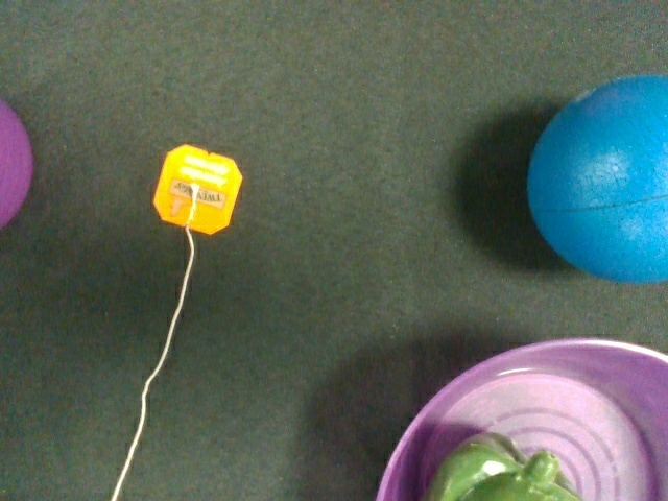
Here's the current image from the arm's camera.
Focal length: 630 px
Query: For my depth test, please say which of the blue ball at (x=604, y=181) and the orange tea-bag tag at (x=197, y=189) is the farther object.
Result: The orange tea-bag tag
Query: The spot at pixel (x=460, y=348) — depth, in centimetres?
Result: 23 cm
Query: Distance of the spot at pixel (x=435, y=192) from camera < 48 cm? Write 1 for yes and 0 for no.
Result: 1
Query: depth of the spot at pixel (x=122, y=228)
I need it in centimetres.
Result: 23 cm
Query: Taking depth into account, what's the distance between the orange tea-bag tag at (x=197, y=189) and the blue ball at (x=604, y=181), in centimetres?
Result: 13 cm
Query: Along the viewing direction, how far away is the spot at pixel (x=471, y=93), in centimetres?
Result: 23 cm
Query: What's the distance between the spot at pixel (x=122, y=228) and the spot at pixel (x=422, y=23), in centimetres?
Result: 13 cm
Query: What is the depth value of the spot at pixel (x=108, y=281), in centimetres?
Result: 23 cm
